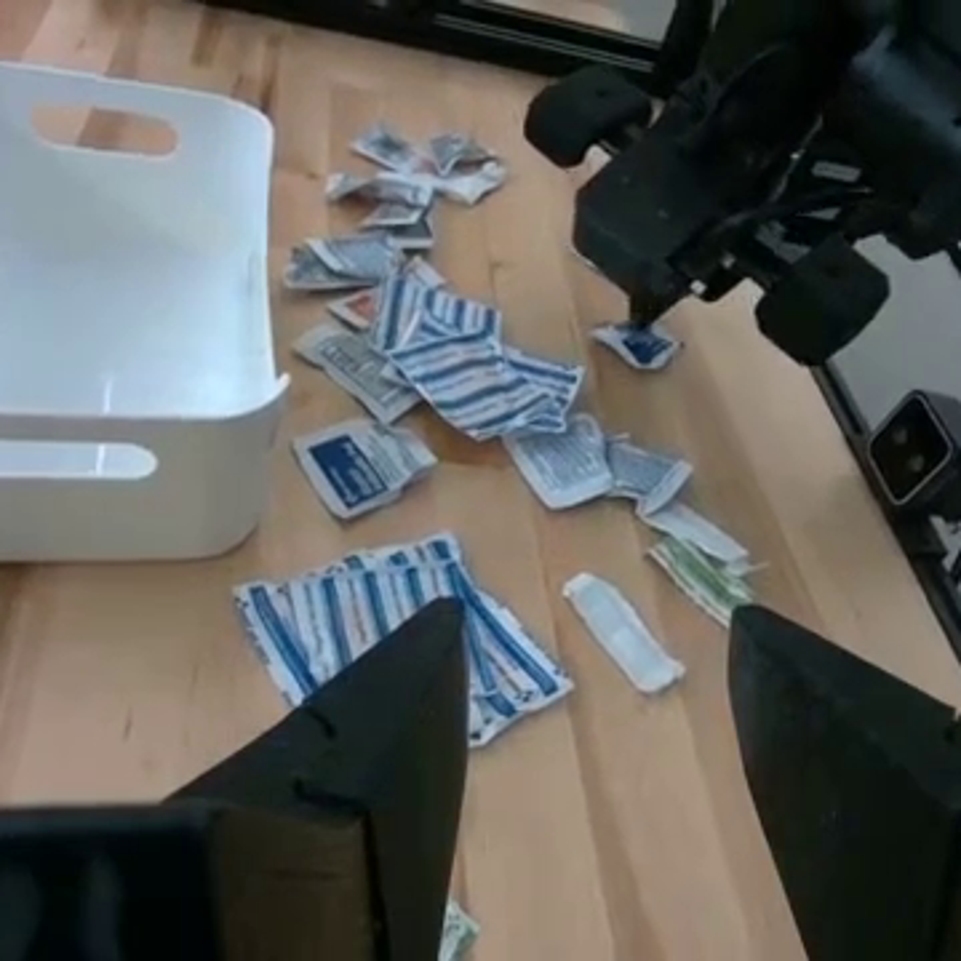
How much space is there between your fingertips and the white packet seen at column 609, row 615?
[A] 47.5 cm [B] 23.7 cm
B
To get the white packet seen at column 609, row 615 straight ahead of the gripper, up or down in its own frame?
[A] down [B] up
A
